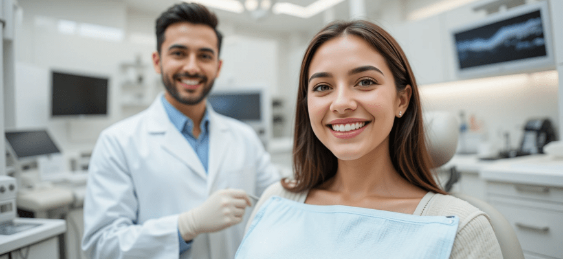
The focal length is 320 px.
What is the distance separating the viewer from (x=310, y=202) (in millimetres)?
1031

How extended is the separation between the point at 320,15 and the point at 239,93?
2646 millimetres

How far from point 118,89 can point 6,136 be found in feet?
5.70

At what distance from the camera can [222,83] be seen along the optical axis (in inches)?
169

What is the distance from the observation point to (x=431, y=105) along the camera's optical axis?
3.17 m

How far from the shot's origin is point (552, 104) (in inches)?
93.0

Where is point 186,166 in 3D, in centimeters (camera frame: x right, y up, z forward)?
(-39, -15, 132)

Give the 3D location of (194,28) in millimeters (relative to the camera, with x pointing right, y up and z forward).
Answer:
(-368, 425, 1355)

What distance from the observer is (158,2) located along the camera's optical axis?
4.90 m

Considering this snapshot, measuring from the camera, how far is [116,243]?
1.12 meters

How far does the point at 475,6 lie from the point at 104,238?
278 cm

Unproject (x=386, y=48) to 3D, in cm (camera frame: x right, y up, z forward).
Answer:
(28, 22, 86)

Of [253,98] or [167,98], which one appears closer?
[167,98]

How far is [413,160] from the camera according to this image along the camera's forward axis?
0.93m

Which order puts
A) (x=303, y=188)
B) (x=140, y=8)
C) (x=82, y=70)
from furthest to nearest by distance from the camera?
(x=140, y=8)
(x=82, y=70)
(x=303, y=188)

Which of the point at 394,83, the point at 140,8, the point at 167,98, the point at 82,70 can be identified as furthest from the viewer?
the point at 140,8

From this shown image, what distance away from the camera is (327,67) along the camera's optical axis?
2.83 ft

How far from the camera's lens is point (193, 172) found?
1.32m

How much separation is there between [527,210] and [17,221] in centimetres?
223

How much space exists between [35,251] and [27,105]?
7.73ft

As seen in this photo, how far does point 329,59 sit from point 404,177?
1.37ft

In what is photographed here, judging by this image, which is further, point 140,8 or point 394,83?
point 140,8
